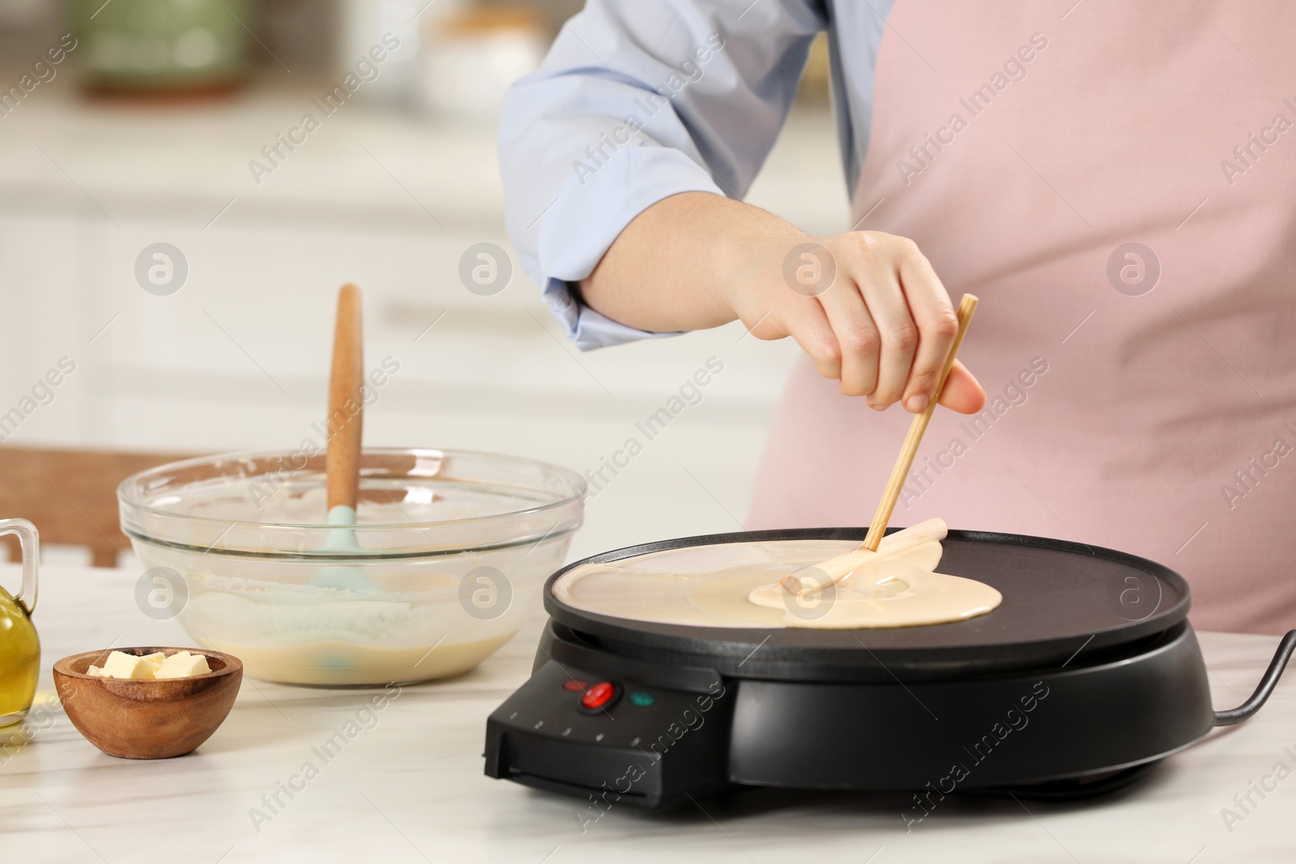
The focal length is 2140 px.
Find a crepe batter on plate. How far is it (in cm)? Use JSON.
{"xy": [764, 593], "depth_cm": 105.6}
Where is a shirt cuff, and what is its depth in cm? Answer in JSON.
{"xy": [600, 226], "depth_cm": 131.1}
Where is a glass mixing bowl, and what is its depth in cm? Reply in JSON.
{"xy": [369, 589], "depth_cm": 113.5}
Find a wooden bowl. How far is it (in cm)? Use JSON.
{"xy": [147, 704], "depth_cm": 102.1}
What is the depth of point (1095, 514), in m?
1.377
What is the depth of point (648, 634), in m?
0.973
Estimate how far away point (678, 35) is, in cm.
141.6
